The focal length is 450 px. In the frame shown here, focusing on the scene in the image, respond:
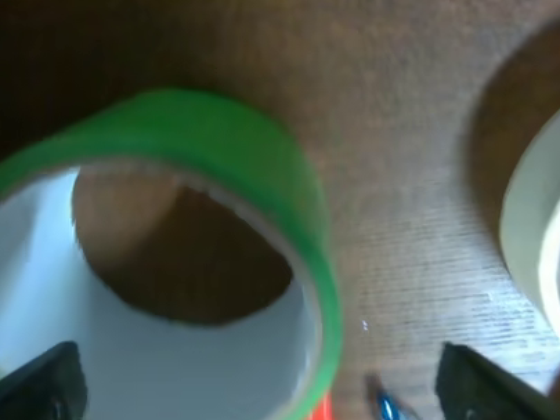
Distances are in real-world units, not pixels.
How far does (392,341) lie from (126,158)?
0.117 meters

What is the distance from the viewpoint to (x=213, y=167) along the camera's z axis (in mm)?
83

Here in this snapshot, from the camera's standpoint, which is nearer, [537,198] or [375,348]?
[537,198]

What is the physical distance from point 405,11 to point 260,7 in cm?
3.8

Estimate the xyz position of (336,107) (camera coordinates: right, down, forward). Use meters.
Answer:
(0.016, -0.029, 0.127)

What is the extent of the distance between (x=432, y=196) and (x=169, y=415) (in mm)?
98

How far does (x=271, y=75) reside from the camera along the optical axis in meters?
0.124

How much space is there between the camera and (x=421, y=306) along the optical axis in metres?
0.154

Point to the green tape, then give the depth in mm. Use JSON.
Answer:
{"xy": [213, 127], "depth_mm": 100}

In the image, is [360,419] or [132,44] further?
[360,419]

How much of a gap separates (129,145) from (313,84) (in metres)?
0.061

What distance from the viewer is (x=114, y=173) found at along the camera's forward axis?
0.451 ft

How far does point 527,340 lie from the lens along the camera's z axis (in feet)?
0.518

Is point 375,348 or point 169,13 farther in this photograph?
point 375,348

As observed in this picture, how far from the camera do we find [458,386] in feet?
0.290

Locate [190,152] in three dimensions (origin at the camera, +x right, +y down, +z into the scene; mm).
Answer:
(-17, -11, 83)

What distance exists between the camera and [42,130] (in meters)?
0.132

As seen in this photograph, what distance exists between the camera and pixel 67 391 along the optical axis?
86mm
